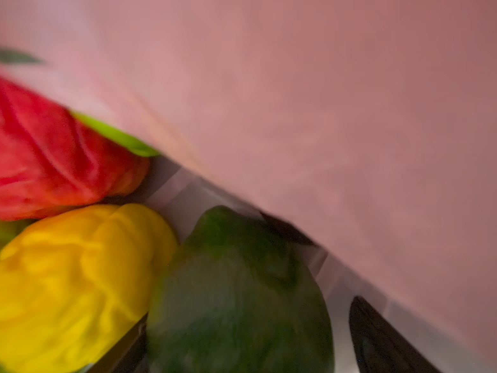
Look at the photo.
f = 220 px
(1) Vertically, in the tool's frame, how far is it from the tool tip's line to the yellow fruit located at (65, 289)?
Solution: 1.8 cm up in the wrist view.
(2) What's the horizontal offset of the yellow fruit located at (65, 289) from the tool tip in this view?
Solution: Around 7.2 cm left.
(3) depth from camera for the yellow fruit located at (65, 289)
Solution: The depth is 8.1 cm.
